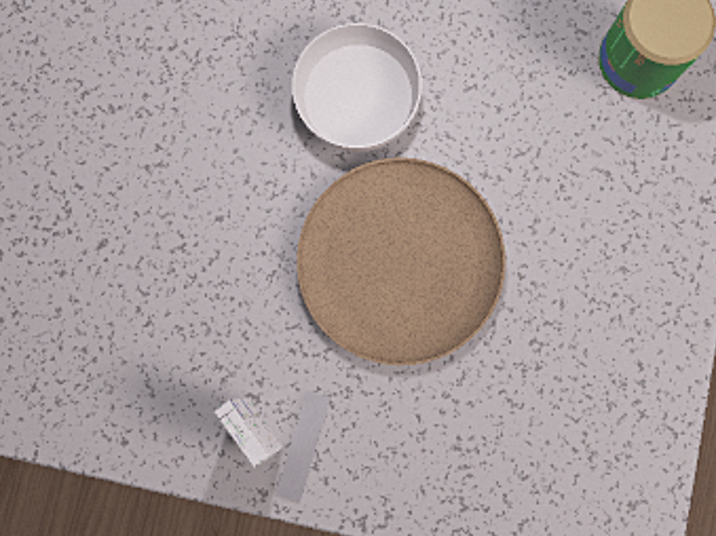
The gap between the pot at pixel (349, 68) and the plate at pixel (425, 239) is 10 mm.
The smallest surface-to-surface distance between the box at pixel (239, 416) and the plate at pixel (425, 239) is 85 mm.
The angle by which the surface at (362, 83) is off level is 0 degrees.
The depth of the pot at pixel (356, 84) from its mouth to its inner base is 36 mm.
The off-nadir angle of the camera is 6 degrees.
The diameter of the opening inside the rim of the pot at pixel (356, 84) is 107 mm.
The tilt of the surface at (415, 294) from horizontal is 0 degrees.
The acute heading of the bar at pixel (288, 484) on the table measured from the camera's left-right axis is 74 degrees.
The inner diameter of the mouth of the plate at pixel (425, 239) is 173 mm.
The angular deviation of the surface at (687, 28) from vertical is 90 degrees.
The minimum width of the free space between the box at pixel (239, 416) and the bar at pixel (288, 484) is 6 mm.
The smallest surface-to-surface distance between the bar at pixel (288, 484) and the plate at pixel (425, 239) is 42 mm.
